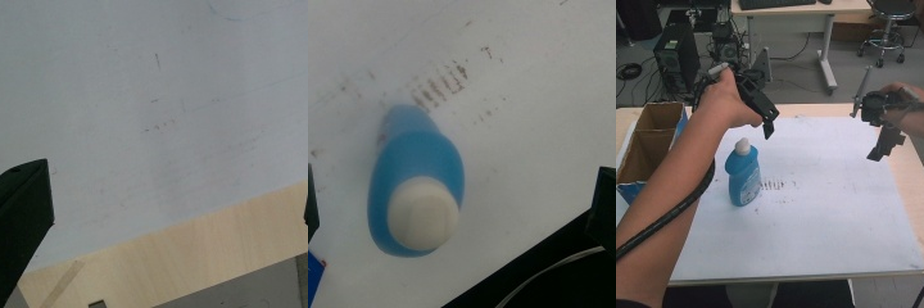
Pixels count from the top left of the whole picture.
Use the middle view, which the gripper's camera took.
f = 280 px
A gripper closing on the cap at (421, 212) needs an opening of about 3.1 cm.
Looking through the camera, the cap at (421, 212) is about 11.5 cm away.
